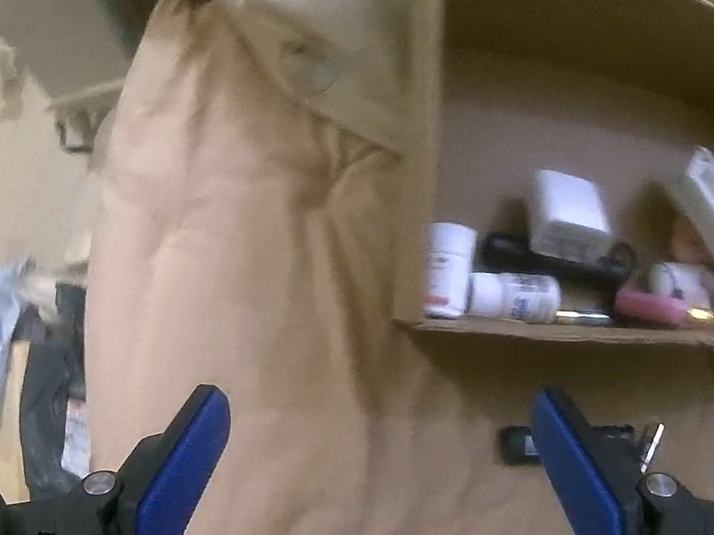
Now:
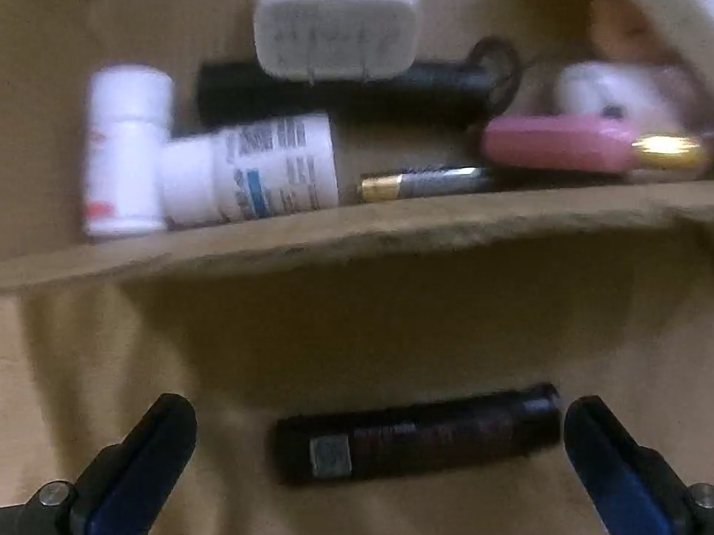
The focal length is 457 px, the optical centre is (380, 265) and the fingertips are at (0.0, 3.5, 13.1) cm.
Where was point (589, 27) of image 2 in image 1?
[671, 238]
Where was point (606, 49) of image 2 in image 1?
[678, 253]
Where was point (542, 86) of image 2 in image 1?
[643, 272]
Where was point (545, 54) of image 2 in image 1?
[647, 253]
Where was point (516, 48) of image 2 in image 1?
[634, 249]
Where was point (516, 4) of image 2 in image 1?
[637, 217]
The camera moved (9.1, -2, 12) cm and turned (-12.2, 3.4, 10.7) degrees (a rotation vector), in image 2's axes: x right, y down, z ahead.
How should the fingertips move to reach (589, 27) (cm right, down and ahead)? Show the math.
In image 1: (671, 238)
Lens distortion: too large to triangulate
Depth by eye ≈ 14.2 cm
Right of the camera ≈ 7.9 cm
Down from the camera ≈ -9.0 cm
Offset = (right, down, depth) - fingertips = (7.9, -9.0, 14.2) - (0.0, 3.5, 13.1) = (7.9, -12.5, 1.1) cm
Would closing now pinch that exact spot? no
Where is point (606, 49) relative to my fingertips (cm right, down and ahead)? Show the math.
In image 1: (678, 253)
Lens distortion: too large to triangulate
Depth by eye ≈ 13.7 cm
Right of the camera ≈ 8.1 cm
Down from the camera ≈ -7.8 cm
Offset = (right, down, depth) - fingertips = (8.1, -7.8, 13.7) - (0.0, 3.5, 13.1) = (8.1, -11.3, 0.6) cm
Would closing now pinch that exact spot? no
